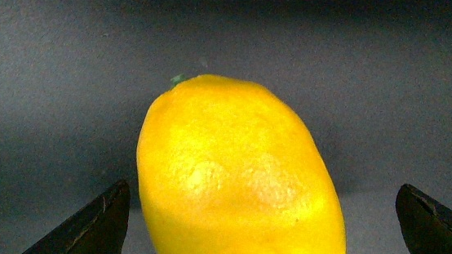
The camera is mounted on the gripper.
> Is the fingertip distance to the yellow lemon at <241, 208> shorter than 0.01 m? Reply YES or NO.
NO
